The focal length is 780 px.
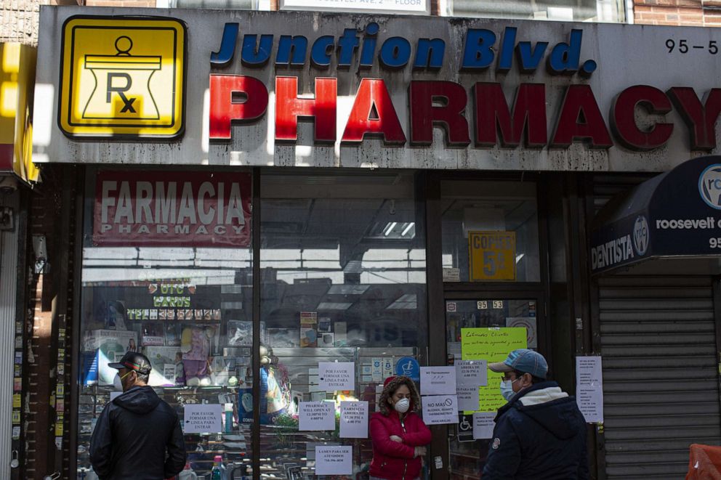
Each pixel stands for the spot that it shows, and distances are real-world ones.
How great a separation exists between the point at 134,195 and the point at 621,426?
493 cm

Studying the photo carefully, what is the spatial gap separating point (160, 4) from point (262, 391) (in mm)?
3768

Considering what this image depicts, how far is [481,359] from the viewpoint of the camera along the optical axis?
737 centimetres

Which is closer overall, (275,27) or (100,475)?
(100,475)

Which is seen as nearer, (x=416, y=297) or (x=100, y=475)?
(x=100, y=475)

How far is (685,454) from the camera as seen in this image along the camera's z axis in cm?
717

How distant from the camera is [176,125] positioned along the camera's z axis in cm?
668

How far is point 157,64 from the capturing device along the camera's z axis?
266 inches

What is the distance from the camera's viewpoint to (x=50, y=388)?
21.7 feet

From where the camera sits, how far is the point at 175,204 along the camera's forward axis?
7184mm

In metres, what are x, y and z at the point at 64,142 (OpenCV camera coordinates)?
(-2.51, -0.82, 6.60)

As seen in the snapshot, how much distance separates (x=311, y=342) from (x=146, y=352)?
149cm

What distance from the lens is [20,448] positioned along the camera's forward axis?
21.4ft

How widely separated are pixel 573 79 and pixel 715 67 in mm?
1429

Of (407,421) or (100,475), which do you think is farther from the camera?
(407,421)

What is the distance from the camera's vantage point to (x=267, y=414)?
23.1 feet

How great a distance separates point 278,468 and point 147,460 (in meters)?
2.20

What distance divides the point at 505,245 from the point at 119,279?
3.67 metres

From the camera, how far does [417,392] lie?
6.67 metres

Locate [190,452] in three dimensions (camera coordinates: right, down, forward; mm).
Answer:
(-1508, 1877, 6902)

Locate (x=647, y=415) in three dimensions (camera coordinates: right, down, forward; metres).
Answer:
(2.63, 1.61, 7.15)
